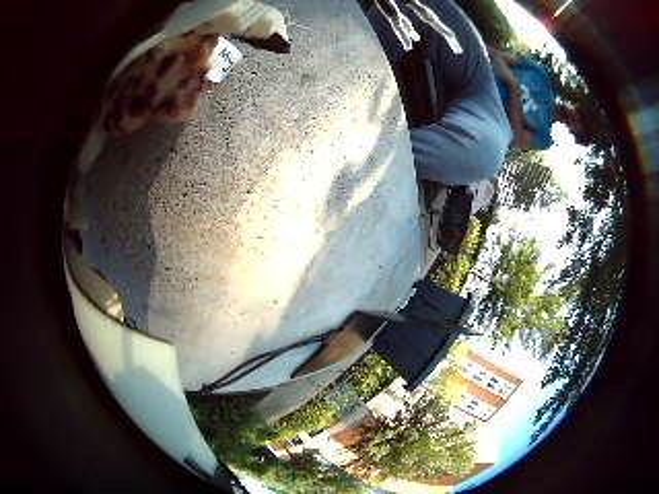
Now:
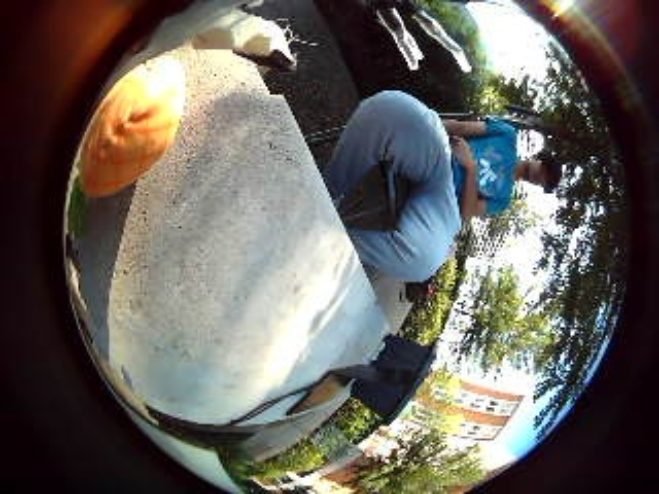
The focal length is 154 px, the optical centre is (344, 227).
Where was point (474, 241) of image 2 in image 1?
[498, 208]
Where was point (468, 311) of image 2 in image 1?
[486, 278]
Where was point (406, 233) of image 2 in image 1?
[458, 121]
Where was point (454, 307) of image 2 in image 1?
[472, 272]
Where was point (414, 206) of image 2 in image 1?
[460, 106]
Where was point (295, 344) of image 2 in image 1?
[300, 228]
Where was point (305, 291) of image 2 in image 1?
[327, 97]
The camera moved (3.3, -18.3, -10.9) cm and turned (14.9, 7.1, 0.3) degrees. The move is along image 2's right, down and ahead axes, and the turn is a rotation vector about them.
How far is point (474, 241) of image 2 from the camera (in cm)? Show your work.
Match in image 1: (498, 208)
Lens distortion: too large to triangulate
Depth by eye ≈ 421.9 cm
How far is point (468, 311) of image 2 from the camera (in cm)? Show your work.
Match in image 1: (486, 278)
Lens distortion: too large to triangulate
Depth by eye ≈ 362.1 cm
